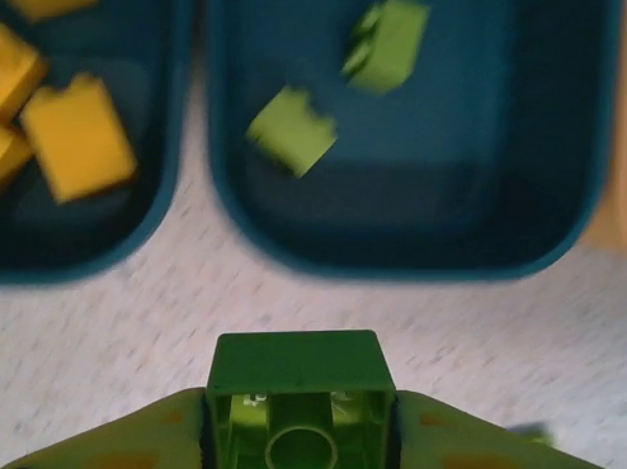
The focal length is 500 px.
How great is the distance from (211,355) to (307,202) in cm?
9.1

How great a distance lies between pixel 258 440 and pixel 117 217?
16.0 cm

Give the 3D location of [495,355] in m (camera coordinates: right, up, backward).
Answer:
(0.102, -0.068, -0.279)

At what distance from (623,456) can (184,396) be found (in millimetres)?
321

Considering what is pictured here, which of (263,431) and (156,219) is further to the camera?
(156,219)

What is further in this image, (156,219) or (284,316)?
(284,316)

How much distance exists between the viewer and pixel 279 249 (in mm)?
184

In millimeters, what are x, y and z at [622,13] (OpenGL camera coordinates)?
(124, 89, -203)

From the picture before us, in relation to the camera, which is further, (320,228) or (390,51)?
(320,228)

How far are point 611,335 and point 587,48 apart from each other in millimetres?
170

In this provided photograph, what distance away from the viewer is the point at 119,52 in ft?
0.728

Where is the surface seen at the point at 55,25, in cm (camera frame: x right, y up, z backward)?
(-11.6, 9.3, -21.5)

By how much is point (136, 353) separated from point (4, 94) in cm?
12.9

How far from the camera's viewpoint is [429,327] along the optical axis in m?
0.269

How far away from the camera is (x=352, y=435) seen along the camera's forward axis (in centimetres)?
9.4

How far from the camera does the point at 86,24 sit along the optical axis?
0.716ft

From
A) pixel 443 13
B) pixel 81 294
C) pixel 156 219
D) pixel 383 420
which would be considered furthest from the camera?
pixel 443 13

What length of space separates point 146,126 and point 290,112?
0.226ft

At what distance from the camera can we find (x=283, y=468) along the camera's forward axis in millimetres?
88

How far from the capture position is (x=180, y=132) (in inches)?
6.75

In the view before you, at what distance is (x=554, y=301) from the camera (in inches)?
11.18

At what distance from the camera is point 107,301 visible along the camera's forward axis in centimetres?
23.2

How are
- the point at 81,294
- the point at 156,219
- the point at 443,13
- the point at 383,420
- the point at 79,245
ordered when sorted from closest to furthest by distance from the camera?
the point at 383,420 → the point at 156,219 → the point at 79,245 → the point at 81,294 → the point at 443,13
